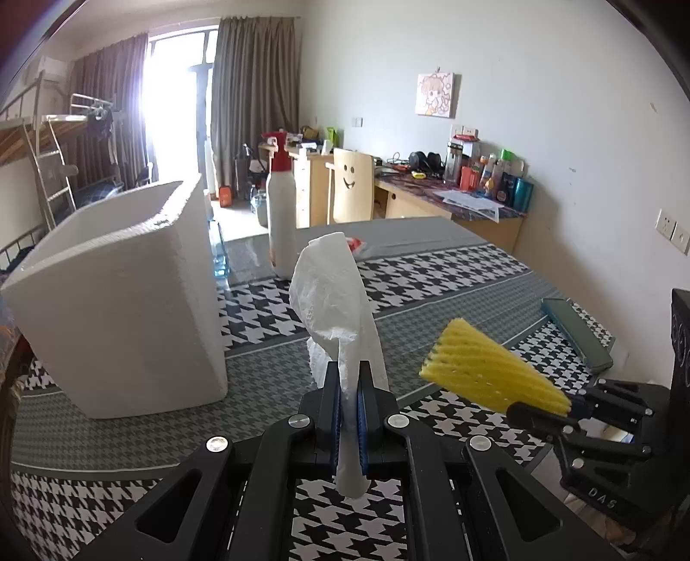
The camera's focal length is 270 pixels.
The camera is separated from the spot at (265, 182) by 2763 millimetres.
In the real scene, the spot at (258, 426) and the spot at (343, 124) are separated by 2613 millimetres, point to point.
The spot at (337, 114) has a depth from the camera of 2144 millimetres.
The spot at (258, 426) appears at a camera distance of 192 millimetres.
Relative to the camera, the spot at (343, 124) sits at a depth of 2114 millimetres.
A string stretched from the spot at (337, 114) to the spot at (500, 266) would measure 2465 millimetres.
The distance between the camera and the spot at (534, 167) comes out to 859 millimetres.
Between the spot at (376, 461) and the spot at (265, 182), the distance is 3191 millimetres.
